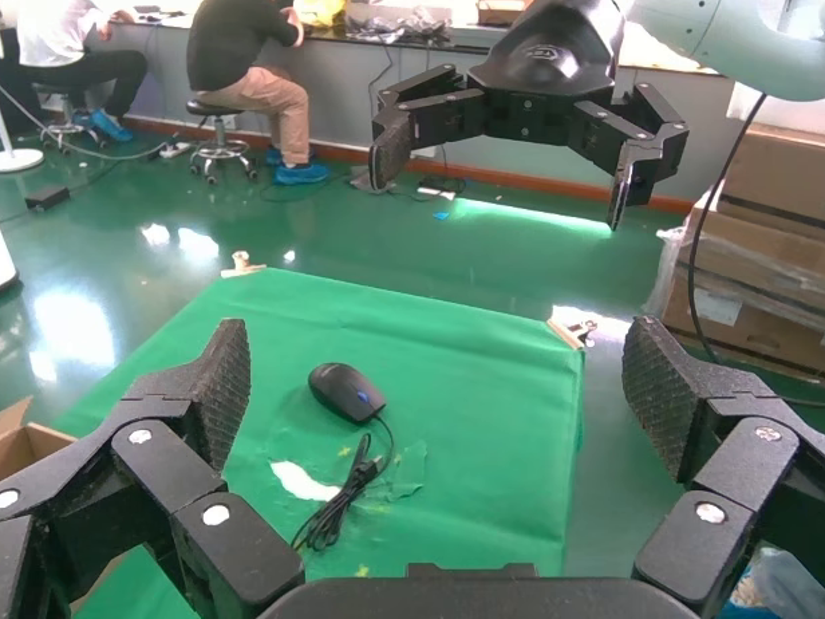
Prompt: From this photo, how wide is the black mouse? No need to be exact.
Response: 5 cm

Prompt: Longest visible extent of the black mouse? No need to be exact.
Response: 9 cm

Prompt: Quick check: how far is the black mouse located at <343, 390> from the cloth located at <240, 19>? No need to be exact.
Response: 292 cm

